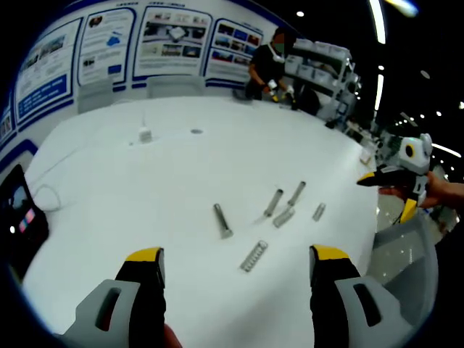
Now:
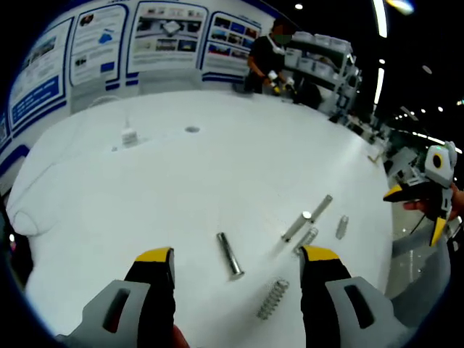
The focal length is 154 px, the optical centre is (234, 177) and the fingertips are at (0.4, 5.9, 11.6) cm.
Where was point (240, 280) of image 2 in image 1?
[229, 239]
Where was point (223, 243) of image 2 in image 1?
[219, 211]
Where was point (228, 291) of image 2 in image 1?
[219, 246]
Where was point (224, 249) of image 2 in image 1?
[219, 215]
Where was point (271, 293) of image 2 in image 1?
[253, 252]
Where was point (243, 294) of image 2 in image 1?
[230, 249]
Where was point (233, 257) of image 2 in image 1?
[225, 219]
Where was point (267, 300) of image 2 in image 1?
[250, 257]
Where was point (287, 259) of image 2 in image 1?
[267, 228]
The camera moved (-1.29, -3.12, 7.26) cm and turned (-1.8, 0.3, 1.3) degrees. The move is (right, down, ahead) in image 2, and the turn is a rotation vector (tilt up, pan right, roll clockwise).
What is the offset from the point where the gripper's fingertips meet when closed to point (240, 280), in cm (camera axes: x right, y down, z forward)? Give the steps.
Match in image 1: (229, 239)
Lens distortion: too large to triangulate
Depth ~ 14.5 cm
Right of the camera ~ 0.6 cm
Down from the camera ~ 11.5 cm
From the fingertips = (right, down, depth) - fingertips = (0.6, 11.5, 14.5) - (0.4, 5.9, 11.6) = (0.2, 5.6, 2.9) cm
Between the fingers? no
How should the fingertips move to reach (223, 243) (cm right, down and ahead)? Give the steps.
Match in image 1: (219, 211)
Lens distortion: too large to triangulate
Depth ~ 16.7 cm
Right of the camera ~ -1.3 cm
Down from the camera ~ 7.7 cm
From the fingertips = (right, down, depth) - fingertips = (-1.3, 7.7, 16.7) - (0.4, 5.9, 11.6) = (-1.7, 1.8, 5.1) cm
Between the fingers? no
